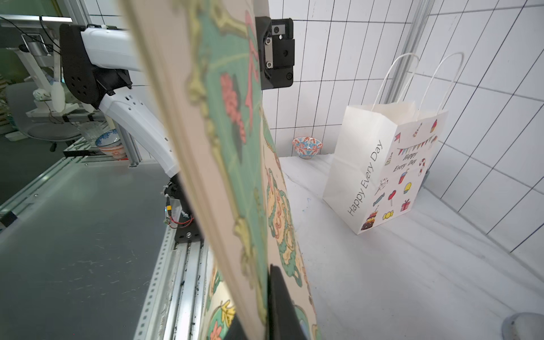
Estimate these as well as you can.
need width of the small patterned bowl -> 11.4cm
For this photo, is the small patterned bowl or the marble table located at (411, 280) closer to the camera? -> the marble table
What distance separates the white bag from the camera? -> 38.7cm
